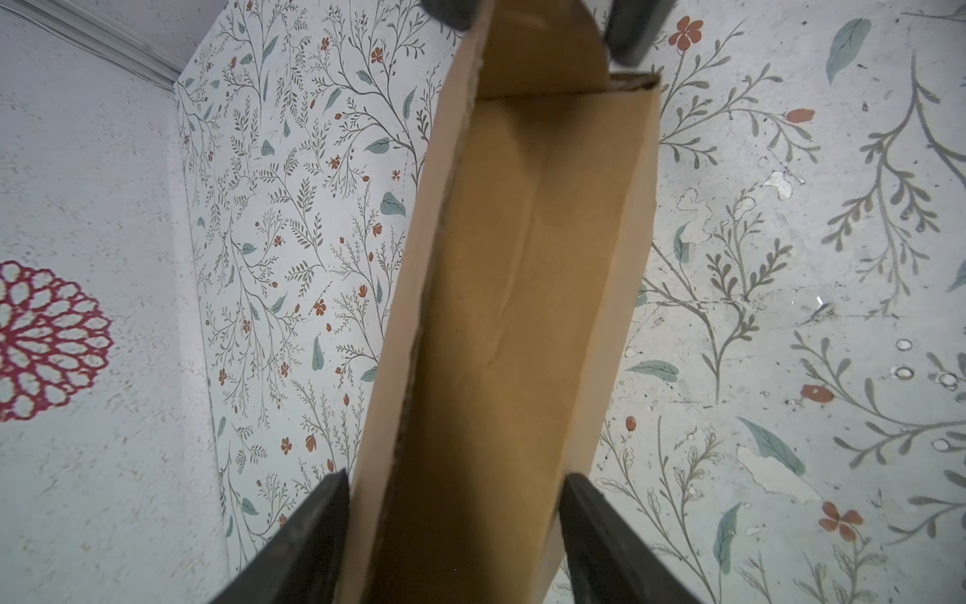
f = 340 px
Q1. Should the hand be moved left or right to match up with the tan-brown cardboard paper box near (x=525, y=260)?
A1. right

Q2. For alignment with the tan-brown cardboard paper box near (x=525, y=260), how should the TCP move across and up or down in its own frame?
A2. 0.6in right, 2.3in up

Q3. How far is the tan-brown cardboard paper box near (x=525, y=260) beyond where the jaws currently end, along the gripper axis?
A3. 0.6in

